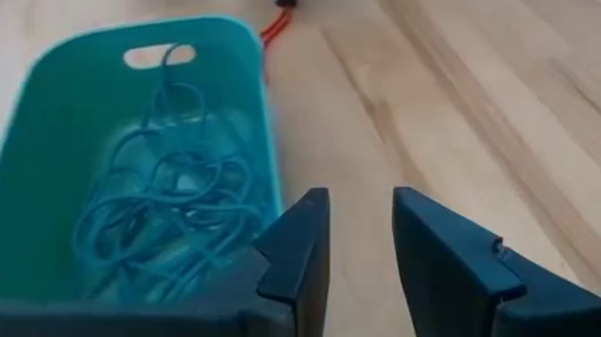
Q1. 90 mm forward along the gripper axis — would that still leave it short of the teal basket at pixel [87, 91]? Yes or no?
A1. Yes

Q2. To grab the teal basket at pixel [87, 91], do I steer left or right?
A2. left

